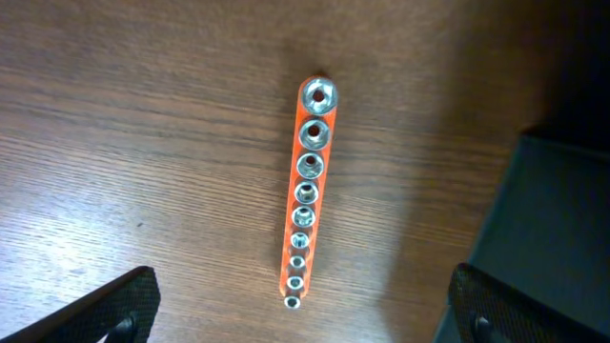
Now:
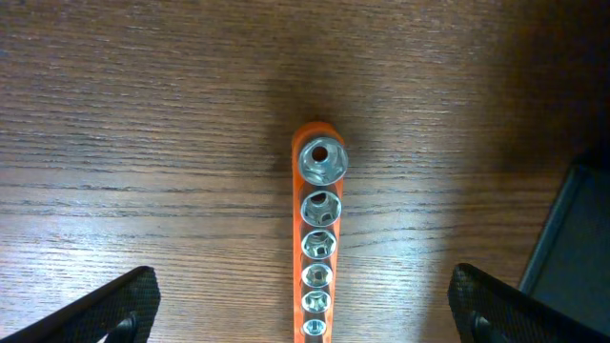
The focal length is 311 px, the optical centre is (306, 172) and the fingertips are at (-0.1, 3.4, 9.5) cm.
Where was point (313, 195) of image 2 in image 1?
[310, 125]
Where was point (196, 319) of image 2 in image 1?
[203, 235]
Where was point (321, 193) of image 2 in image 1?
[317, 124]
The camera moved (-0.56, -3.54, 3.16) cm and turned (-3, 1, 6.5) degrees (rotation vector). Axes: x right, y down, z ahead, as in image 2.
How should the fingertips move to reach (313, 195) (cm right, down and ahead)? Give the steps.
In image 1: (310, 125)
Lens distortion: small
Corrected for the turn = (310, 125) rotated by (3, -1, -6.5) degrees = (298, 108)
Shift in y = 108 - 195 = -87 px
Pixels from centre = 108 - 172 = -64 px
Depth = (focal length × move down - pixels from centre × move ahead) / shift = (311 × (-3.54) - (-64) × 3.16) / (-87) = (-1100.94 - (-202.24)) / (-87) = -898.7 / (-87) = 10.3 cm
Right of the camera = (x - centre x) × depth / focal length = (313 - 306) × 10.3 / 311 = 0.2 cm
Down from the camera = (y - centre y) × depth / focal length = (195 - 172) × 10.3 / 311 = 0.8 cm
From the fingertips = (right, down, depth) - fingertips = (0.2, 0.8, 10.3) - (-0.1, 3.4, 9.5) = (0.3, -2.6, 0.8) cm
Would the fingertips close on that exact spot? no
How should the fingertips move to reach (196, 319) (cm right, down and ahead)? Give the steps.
In image 1: (203, 235)
Lens distortion: small
Corrected for the turn = (203, 235) rotated by (3, -1, -6.5) degrees = (205, 230)
Shift in y = 230 - 319 = -89 px
Pixels from centre = 230 - 172 = 58 px
Depth = (focal length × move down - pixels from centre × move ahead) / shift = (311 × (-3.54) - 58 × 3.16) / (-89) = (-1100.94 - 183.28) / (-89) = -1284.22 / (-89) = 14.4 cm
Right of the camera = (x - centre x) × depth / focal length = (196 - 306) × 14.4 / 311 = -5.1 cm
Down from the camera = (y - centre y) × depth / focal length = (319 - 172) × 14.4 / 311 = 6.8 cm
From the fingertips = (right, down, depth) - fingertips = (-5.1, 6.8, 14.4) - (-0.1, 3.4, 9.5) = (-5.0, 3.4, 4.9) cm
Would the fingertips close on that exact spot? no
